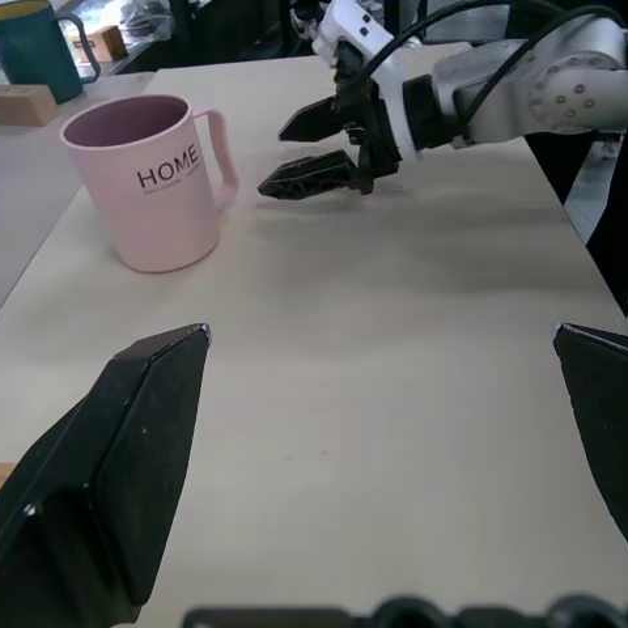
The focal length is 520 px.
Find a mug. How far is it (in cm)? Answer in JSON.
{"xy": [158, 183], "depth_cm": 31.5}
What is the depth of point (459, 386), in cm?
27.3
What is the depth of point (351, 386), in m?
0.278
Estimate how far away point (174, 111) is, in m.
0.347
